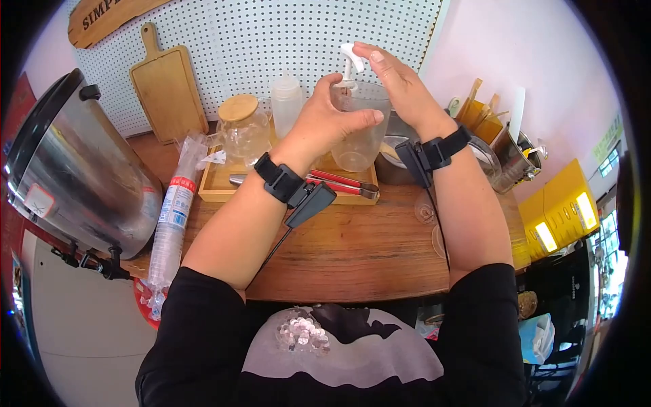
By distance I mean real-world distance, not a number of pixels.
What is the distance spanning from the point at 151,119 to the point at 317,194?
21.52 inches

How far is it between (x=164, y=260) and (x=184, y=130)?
35.9cm

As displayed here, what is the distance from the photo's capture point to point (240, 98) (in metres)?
0.393

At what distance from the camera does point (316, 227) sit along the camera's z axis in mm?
415

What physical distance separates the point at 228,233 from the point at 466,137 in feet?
1.003

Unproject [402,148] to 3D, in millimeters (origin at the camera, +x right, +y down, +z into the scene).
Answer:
(122, -76, 262)

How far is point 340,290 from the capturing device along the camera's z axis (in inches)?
14.31

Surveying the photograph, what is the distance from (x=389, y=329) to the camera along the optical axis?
0.711 ft

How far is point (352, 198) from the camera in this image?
1.357 feet

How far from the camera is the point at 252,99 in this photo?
0.393m

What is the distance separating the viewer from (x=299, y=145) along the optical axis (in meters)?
0.220

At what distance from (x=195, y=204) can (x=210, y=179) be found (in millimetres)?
66

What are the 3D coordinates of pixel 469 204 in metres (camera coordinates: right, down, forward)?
(0.184, 0.002, 0.196)

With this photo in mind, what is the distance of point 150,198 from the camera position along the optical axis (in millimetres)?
351

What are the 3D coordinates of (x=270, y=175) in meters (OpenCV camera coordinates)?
(-0.048, -0.031, 0.224)

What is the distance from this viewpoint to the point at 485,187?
7.33 inches

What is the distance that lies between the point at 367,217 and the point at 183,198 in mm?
388

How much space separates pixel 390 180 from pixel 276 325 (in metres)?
0.383
